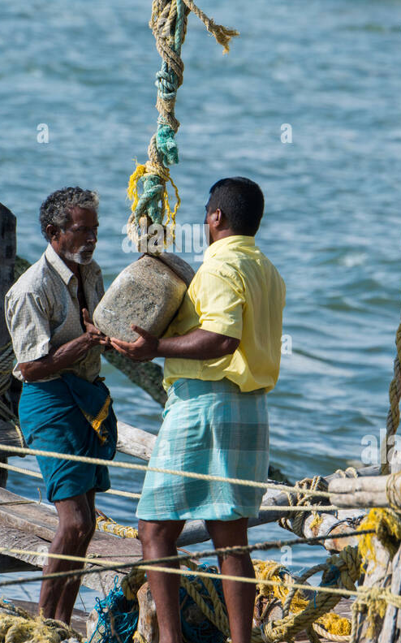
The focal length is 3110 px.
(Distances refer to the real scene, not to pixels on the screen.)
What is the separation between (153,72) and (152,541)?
57453 millimetres

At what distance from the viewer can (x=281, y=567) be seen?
1167 centimetres

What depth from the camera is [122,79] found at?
6405 cm

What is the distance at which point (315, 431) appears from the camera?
75.9ft

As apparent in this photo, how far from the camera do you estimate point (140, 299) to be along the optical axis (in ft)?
32.5

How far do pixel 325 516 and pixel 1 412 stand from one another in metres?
2.75

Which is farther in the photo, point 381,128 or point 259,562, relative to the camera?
point 381,128

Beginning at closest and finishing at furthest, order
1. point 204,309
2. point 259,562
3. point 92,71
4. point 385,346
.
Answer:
point 204,309
point 259,562
point 385,346
point 92,71

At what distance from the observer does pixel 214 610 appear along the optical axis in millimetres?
10469

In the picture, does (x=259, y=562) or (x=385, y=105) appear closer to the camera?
(x=259, y=562)

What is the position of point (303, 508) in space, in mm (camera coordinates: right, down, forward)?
(290, 525, 8731)

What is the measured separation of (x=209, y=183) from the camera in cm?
4189

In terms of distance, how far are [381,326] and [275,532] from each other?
1403 centimetres

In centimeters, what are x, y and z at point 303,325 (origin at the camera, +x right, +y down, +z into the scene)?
(99, 4, 3006)

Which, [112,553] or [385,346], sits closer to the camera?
[112,553]

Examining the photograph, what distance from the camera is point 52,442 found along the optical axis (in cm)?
1076

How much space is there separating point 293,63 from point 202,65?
3.15 meters

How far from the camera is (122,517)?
18327 mm

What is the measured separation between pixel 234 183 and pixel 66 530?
1567mm

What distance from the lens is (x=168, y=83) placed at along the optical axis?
10138mm

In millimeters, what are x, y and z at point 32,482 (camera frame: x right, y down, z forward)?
(-1106, 1058, 20412)

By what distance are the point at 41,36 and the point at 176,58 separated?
65562 mm

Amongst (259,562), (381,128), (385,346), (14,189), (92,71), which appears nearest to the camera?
(259,562)
